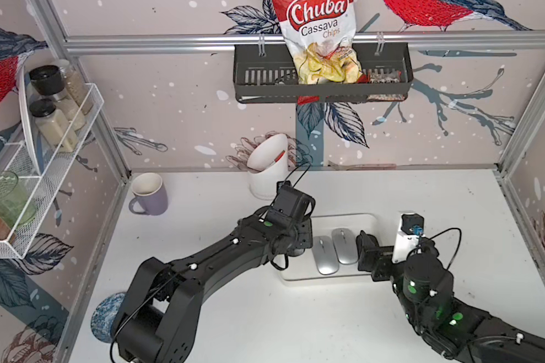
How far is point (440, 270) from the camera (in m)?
0.60
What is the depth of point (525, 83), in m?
1.09
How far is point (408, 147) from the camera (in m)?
1.23
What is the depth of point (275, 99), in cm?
92.0
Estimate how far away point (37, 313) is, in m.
0.88
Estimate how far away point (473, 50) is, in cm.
101.1
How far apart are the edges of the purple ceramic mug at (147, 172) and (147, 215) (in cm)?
11.5
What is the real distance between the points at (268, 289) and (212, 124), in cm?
50.7
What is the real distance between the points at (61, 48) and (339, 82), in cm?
64.5
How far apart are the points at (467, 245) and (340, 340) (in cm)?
42.9
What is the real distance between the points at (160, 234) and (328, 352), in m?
0.56
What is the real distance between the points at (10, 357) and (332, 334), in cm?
65.6
